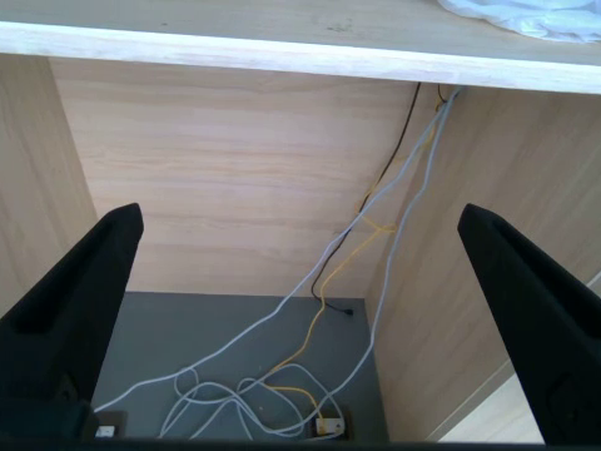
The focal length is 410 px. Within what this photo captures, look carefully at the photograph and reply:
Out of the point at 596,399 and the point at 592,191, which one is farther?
the point at 592,191

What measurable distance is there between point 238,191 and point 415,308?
44.9 centimetres

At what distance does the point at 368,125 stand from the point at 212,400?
72.6 centimetres

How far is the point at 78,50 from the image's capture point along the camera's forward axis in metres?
0.253

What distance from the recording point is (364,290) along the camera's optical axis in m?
1.187

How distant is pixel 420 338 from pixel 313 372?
1.068ft

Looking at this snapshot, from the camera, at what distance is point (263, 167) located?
872mm

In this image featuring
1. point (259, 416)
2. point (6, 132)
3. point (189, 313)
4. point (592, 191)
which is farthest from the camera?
point (189, 313)

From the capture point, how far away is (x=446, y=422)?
2.453 feet

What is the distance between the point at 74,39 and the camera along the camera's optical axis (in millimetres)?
249

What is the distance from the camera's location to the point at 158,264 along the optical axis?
1.081 metres

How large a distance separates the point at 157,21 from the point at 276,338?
939mm

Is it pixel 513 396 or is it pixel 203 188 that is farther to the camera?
pixel 203 188

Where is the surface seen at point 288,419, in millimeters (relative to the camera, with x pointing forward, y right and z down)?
(986, -28, 461)

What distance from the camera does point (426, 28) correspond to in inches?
12.04

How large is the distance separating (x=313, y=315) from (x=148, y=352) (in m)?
0.447

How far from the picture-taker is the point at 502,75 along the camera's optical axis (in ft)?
0.920

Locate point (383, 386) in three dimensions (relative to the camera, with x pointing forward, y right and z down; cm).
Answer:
(103.8, 20.4, 39.8)

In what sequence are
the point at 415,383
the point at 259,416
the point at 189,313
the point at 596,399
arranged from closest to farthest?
the point at 596,399
the point at 415,383
the point at 259,416
the point at 189,313

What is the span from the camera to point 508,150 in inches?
24.20

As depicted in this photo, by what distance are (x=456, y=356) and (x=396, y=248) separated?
0.315 metres

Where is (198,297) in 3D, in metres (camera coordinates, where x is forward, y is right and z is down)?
(1.161, -0.287, 0.206)

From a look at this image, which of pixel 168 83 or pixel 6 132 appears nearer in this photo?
pixel 6 132
